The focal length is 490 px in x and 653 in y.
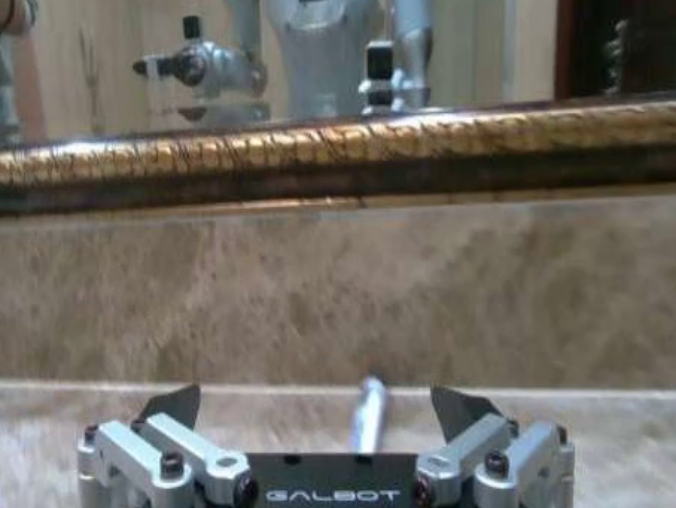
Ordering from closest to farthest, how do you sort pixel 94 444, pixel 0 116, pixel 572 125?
1. pixel 94 444
2. pixel 572 125
3. pixel 0 116

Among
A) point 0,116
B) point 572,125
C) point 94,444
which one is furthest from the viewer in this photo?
point 0,116

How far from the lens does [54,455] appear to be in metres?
0.374

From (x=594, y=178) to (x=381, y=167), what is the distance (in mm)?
151

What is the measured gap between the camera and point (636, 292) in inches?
14.69

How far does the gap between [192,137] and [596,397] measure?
34.8 cm

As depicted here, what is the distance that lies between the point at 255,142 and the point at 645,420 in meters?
0.326

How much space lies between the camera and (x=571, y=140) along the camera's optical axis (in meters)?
0.356

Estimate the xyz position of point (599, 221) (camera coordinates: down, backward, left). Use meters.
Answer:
(-0.018, -0.366, -0.186)

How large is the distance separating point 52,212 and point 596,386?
0.462m

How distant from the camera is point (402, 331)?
0.398m

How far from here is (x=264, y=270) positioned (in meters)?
0.403

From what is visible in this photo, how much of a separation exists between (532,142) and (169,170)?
0.277 metres

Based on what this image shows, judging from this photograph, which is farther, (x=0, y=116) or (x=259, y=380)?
(x=0, y=116)

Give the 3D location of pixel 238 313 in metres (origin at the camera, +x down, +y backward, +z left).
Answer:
(0.039, -0.414, 0.087)

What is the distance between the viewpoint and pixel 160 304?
0.418 metres

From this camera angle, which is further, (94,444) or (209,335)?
(209,335)

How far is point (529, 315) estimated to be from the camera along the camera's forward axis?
15.05 inches

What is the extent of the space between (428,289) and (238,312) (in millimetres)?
159

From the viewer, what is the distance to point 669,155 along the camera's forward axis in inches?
13.97

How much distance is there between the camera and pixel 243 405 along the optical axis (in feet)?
1.356

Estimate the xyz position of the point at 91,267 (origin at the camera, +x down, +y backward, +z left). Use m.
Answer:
(0.009, -0.413, 0.220)
